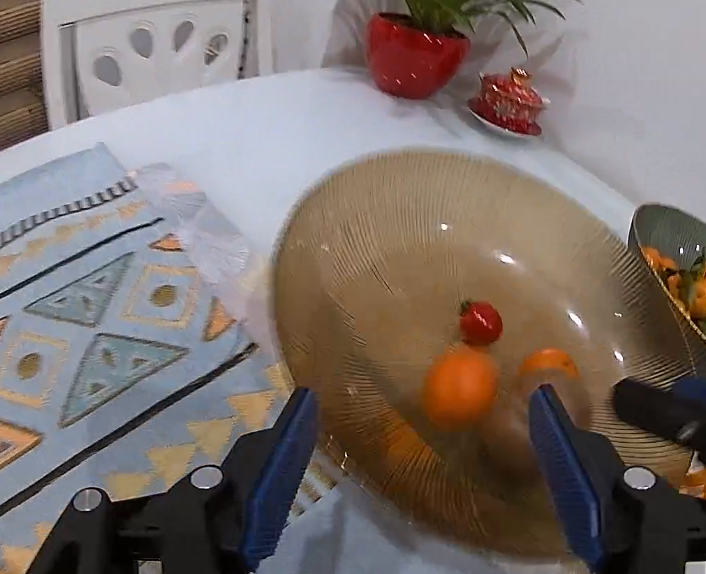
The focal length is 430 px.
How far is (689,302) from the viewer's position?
0.938 feet

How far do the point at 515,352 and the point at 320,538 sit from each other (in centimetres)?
18.0

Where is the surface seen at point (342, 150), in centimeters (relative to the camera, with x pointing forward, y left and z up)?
(45.0, 1.4, 14.6)

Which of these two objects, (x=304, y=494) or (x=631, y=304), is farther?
(x=631, y=304)

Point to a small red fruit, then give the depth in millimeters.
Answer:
[480,323], 271 millimeters

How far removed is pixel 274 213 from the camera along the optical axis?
0.349 metres

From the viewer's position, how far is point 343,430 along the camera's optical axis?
207 mm

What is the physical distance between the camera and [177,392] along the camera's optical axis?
21.5 cm

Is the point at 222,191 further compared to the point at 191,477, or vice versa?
the point at 222,191

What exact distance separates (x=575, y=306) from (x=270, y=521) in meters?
0.299

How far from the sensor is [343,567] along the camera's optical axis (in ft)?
0.545

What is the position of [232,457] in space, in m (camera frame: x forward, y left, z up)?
(0.087, 0.028, -0.037)

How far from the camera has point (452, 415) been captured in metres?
0.213

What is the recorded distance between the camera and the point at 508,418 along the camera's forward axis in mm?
202

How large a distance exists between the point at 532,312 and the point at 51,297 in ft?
1.126

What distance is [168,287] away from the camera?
0.259m

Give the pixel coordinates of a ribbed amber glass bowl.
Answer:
(387, 231)

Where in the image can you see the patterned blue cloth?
(36, 316)

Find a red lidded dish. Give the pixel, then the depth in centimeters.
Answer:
[510,98], 52.0 centimeters

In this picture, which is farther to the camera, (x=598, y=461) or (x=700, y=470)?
(x=700, y=470)

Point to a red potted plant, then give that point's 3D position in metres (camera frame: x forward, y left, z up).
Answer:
(415, 58), at (0.539, -0.077, 0.320)

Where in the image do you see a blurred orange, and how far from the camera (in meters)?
(459, 385), 0.211 meters

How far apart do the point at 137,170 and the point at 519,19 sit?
1.930ft
